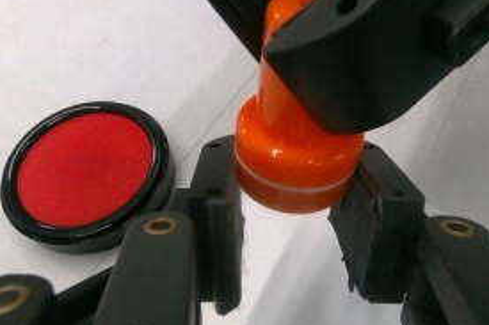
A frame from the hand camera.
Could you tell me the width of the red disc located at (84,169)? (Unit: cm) 5.6 cm.
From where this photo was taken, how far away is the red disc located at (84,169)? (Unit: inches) 6.2 in.
